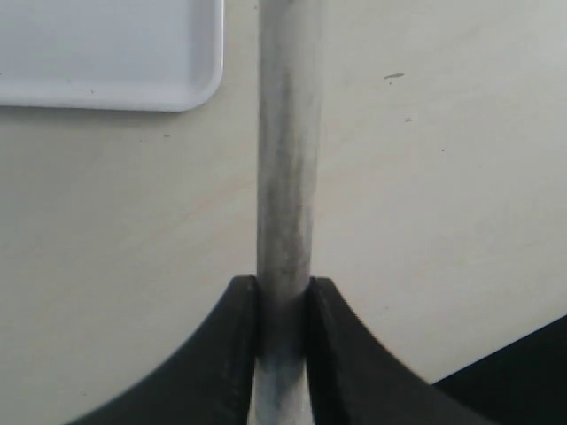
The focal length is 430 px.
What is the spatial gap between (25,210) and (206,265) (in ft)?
0.427

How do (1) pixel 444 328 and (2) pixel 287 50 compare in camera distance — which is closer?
(2) pixel 287 50

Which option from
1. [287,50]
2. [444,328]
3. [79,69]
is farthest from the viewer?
[444,328]

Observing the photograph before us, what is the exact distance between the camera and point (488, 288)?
32.3cm

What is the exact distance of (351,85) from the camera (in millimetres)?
307

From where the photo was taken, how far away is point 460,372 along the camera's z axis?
0.326m

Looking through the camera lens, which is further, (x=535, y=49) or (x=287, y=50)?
(x=535, y=49)

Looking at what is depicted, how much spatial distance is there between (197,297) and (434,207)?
0.183 meters

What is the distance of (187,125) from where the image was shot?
0.305 meters

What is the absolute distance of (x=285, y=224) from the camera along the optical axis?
0.098 m

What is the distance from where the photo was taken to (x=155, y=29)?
298mm

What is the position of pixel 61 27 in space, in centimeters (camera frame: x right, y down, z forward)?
(-14.8, -11.1, 29.6)

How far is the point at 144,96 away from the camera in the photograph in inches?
11.80

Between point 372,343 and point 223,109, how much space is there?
24.5cm

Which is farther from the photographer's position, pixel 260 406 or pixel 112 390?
pixel 112 390

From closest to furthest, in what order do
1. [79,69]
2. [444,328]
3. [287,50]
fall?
[287,50] → [79,69] → [444,328]

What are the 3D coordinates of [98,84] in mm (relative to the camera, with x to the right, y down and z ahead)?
(-125, -74, 300)

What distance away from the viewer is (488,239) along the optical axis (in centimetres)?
32.0

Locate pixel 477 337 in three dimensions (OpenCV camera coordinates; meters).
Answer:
(0.145, 0.107, 0.325)

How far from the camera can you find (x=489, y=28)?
0.308 meters

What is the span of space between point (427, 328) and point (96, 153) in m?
0.268

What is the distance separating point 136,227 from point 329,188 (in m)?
0.139

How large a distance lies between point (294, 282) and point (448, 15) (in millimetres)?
274
